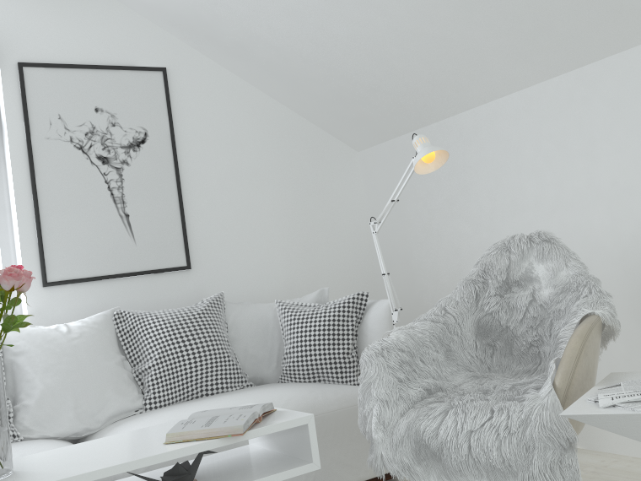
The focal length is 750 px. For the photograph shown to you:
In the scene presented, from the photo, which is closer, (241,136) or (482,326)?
(482,326)

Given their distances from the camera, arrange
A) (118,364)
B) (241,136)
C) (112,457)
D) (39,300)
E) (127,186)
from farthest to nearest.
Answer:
(241,136) → (127,186) → (39,300) → (118,364) → (112,457)

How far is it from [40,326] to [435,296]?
6.50ft

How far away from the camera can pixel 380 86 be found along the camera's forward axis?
3758 millimetres

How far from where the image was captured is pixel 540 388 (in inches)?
87.7

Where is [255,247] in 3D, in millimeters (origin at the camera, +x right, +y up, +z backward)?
(-357, -39, -4140)

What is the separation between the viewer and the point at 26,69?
3636 millimetres

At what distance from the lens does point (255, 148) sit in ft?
13.8

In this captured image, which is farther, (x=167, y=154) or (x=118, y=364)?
(x=167, y=154)

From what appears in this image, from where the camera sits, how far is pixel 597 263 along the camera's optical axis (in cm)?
308

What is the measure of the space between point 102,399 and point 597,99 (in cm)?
235

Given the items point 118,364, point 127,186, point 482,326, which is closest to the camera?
point 482,326

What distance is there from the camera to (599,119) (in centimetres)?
300

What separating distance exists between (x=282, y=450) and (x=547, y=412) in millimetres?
843

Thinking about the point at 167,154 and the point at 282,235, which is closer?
the point at 167,154

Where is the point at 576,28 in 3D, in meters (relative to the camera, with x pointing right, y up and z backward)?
(1.00, 0.83, -2.85)

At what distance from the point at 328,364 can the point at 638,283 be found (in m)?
1.34

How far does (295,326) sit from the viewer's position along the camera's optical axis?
3.37 m

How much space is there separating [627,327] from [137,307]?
2300 millimetres

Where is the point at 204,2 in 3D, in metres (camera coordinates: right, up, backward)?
(-0.56, 1.15, -3.63)

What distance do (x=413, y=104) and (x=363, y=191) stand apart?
0.86m

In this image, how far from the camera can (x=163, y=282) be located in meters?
3.86

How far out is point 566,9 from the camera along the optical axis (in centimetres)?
278
